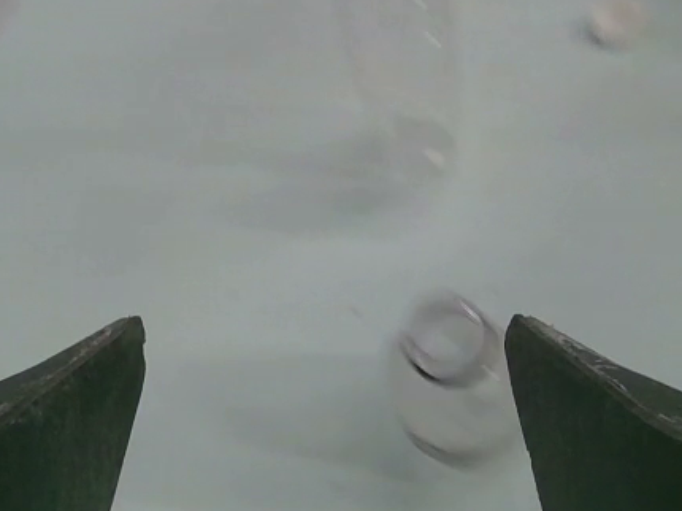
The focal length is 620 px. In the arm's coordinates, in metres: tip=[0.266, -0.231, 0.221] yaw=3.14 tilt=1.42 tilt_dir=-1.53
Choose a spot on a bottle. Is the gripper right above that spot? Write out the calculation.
Bottle: at (395, 7)
Going straight down, the gripper lands at: (438, 489)
Gap right in the picture ≈ 0.000 m
Gap up in the picture ≈ 0.377 m
Picture right, in the arm's axes = (cos(yaw), sin(yaw)) = (cos(3.14), sin(3.14)) = (-1.000, 0.002)
Picture up, in the arm's axes = (-sin(yaw), cos(yaw)) = (-0.002, -1.000)
Move = gap right · picture right + gap up · picture up = 0.000 · (-1.000, 0.002) + 0.377 · (-0.002, -1.000) = (-0.001, -0.377) m
Target = tip + move = (0.266, -0.231) + (-0.001, -0.377) = (0.265, -0.608) m
Length of the move = √((-0.001)² + (-0.377)²) = 0.377 m
Lined up (within 0.02 m)? 0.377 ≥ 0.02, so no
